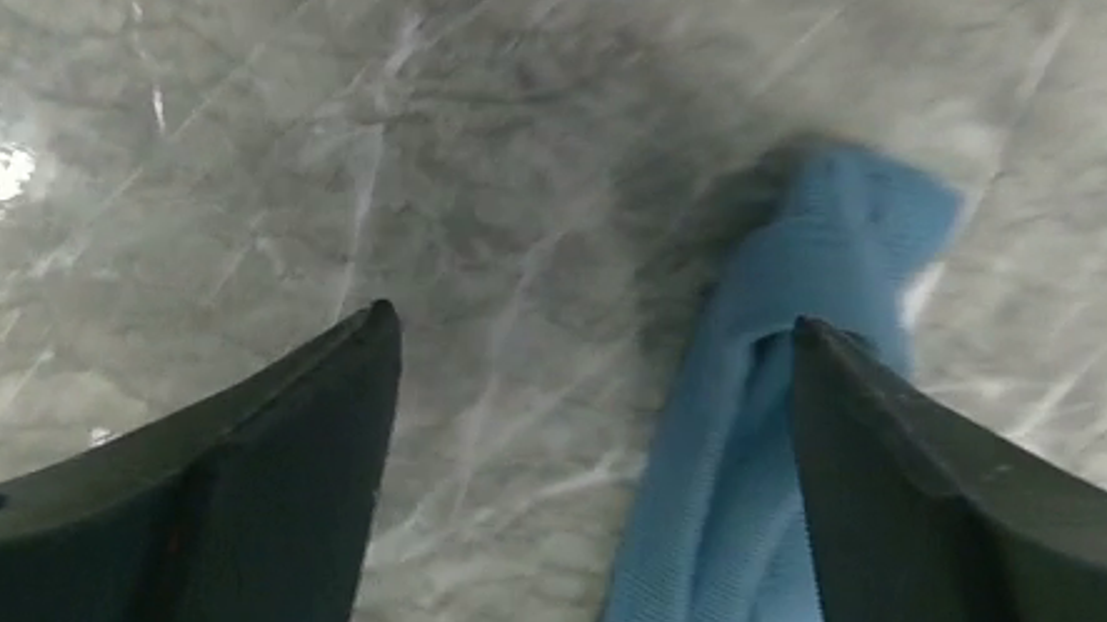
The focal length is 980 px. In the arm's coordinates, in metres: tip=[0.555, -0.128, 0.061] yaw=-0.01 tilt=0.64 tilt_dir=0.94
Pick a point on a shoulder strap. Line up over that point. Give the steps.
Shoulder strap: at (810, 288)
Going straight down, the gripper lands at: (515, 239)
Error right in the image: about 0.051 m
Error up in the image: about -0.009 m
Image right, in the arm's axes = (cos(yaw), sin(yaw)) = (cos(-0.01), sin(-0.01)) = (1.000, -0.010)
Image up, in the arm's axes = (-sin(yaw), cos(yaw)) = (0.010, 1.000)
Move = error right * image right + error up * image up = 0.051 * (1.000, -0.010) + (-0.009) * (0.010, 1.000) = (0.051, -0.010) m
Target = tip + move = (0.555, -0.128) + (0.051, -0.010) = (0.606, -0.138) m
Length of the move = sqrt(0.051^2 + (-0.010)^2) = 0.052 m
Lined up before moving (within 0.02 m)? 0.052 >= 0.02, so no
